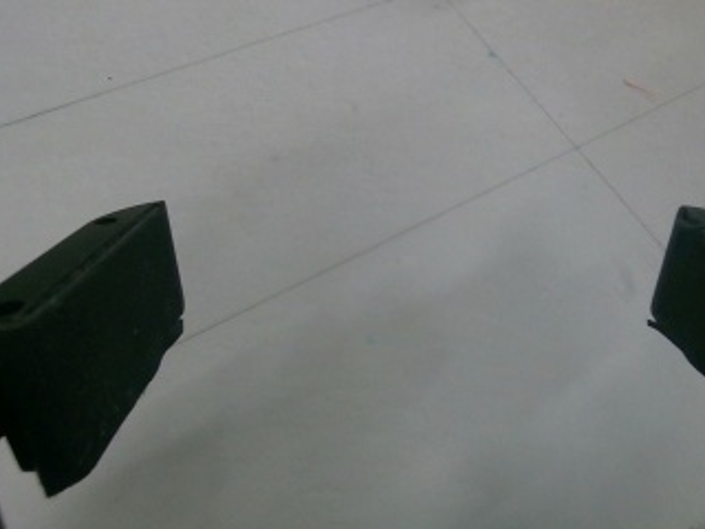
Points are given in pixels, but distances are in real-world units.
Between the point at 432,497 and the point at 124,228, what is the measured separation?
89 mm

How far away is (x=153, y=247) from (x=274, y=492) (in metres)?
0.066

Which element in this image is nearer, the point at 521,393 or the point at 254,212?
the point at 521,393

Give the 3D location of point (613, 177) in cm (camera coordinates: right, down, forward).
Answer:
(8.7, -2.9, 15.3)

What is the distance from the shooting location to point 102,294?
6.9 centimetres

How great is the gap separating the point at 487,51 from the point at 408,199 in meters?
0.075

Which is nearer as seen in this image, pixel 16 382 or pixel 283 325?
pixel 16 382

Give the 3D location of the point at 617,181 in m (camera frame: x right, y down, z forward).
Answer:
(0.088, -0.028, 0.152)

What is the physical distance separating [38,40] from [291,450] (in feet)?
0.542

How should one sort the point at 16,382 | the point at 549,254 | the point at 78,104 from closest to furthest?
the point at 16,382
the point at 549,254
the point at 78,104

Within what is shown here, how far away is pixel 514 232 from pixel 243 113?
97mm

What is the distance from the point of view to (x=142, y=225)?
7.8 centimetres

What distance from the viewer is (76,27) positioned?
0.176 metres

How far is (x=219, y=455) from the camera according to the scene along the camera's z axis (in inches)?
4.58

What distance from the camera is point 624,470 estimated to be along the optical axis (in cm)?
11.6

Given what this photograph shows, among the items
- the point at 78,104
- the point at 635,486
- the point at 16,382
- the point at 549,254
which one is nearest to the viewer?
the point at 16,382

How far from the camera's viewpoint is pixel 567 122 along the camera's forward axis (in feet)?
0.533

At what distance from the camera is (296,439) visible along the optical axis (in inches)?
4.64

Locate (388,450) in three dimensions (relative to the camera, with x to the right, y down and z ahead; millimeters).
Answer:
(9, 46, 117)

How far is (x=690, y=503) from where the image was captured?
0.370 feet

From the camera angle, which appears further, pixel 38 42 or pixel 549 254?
pixel 38 42

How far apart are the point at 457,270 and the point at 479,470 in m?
0.054

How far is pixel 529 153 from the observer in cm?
15.7
